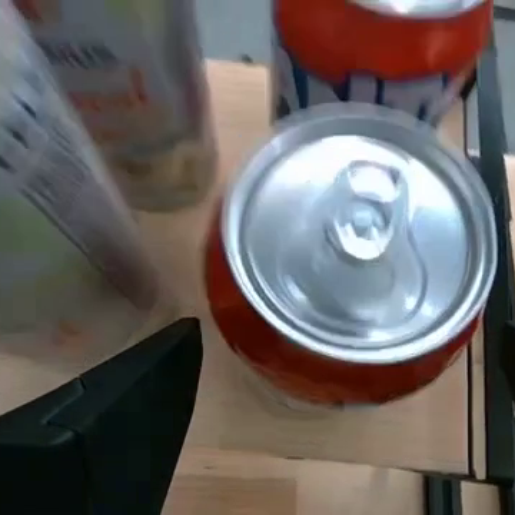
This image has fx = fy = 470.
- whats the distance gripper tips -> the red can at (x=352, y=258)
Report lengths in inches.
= 1.0
